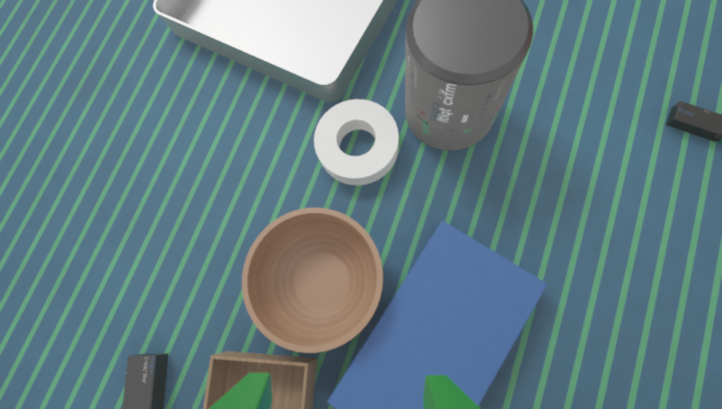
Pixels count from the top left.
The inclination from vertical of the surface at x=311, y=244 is 53°.
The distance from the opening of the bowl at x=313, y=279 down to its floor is 3.7 centimetres.
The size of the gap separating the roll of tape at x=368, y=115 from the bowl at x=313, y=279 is 3.4 centimetres.
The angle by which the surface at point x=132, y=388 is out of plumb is 90°.
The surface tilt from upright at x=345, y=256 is 56°.
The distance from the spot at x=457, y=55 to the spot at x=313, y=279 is 19.0 centimetres.
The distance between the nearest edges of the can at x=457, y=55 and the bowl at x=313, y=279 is 8.9 centimetres.
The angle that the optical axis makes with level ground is 75°.
